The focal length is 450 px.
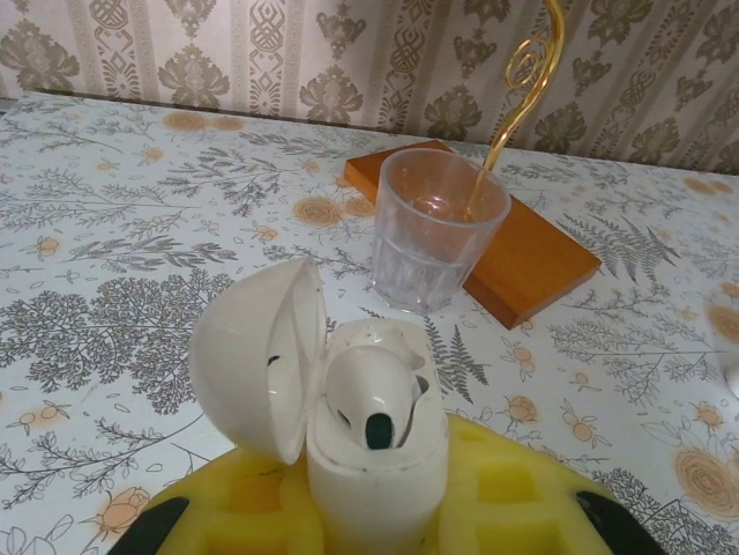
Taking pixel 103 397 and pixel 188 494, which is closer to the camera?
pixel 188 494

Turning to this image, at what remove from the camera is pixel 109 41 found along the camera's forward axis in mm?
427

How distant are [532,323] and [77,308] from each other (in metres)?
0.308

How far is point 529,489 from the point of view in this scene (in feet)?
0.214

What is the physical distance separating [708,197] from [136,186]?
637 millimetres

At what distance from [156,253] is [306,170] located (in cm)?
16.4

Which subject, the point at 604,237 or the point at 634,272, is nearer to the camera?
the point at 634,272

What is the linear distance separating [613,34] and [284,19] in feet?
1.140

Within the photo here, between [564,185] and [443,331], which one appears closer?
[443,331]

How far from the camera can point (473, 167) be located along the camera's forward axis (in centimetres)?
30.6

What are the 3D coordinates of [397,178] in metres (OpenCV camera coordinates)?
(0.016, -0.067, 0.305)

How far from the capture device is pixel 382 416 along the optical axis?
0.061m

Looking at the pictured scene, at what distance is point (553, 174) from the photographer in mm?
516

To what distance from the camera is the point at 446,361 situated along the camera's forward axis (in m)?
0.297

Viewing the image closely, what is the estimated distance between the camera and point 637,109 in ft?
1.790

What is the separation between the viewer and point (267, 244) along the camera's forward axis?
343 millimetres

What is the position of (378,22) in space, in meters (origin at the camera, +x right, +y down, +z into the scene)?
(0.005, -0.254, 0.444)

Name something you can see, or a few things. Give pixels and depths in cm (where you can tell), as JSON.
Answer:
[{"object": "white charging case", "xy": [374, 468], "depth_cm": 5.5}, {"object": "clear glass", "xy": [437, 231]}]
